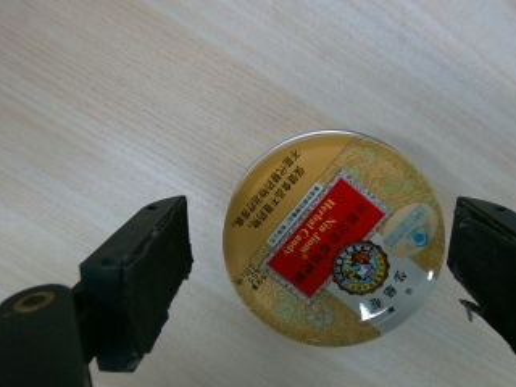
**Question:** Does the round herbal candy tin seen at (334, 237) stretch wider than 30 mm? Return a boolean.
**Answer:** True

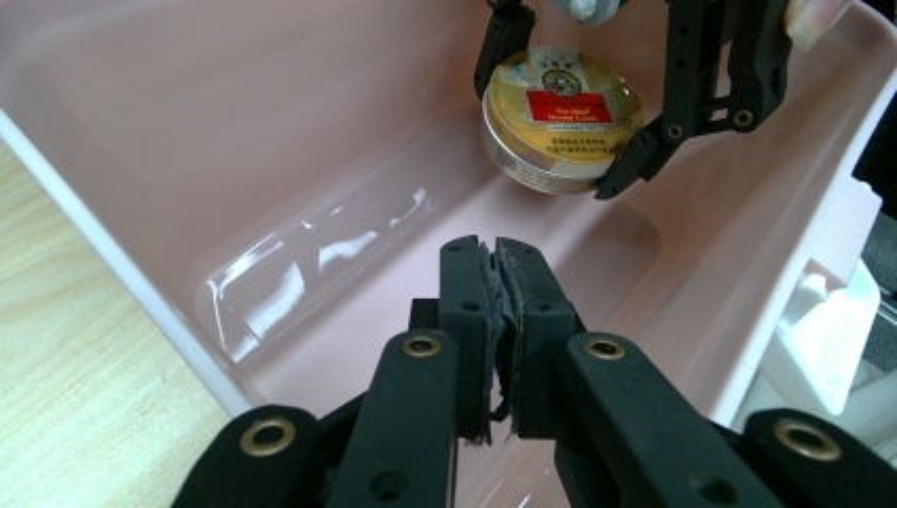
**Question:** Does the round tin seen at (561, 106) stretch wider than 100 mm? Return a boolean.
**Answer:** False

